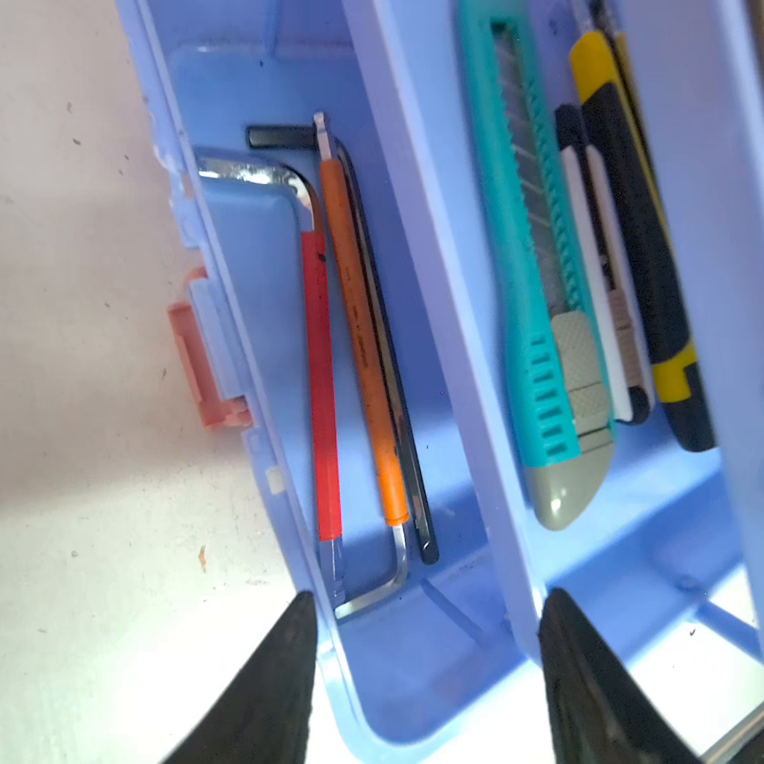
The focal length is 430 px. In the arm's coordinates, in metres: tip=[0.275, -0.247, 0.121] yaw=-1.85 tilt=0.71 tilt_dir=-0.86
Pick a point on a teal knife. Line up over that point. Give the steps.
Teal knife: at (539, 332)
Going straight down, the gripper lands at: (321, 526)
Error right in the image ≈ 0.034 m
Error up in the image ≈ 0.063 m
Image right, in the arm's axes = (cos(yaw), sin(yaw)) = (cos(-1.85), sin(-1.85)) = (-0.276, -0.961)
Image up, in the arm's axes = (-sin(yaw), cos(yaw)) = (0.961, -0.276)
Move = error right × image right + error up × image up = 0.034 × (-0.276, -0.961) + 0.063 × (0.961, -0.276) = (0.051, -0.050) m
Goal = tip + move = (0.275, -0.247) + (0.051, -0.050) = (0.326, -0.297) m
Length of the move = √(0.051² + (-0.050)²) = 0.071 m
Lined up before moving (within 0.02 m)? 0.071 ≥ 0.02, so no
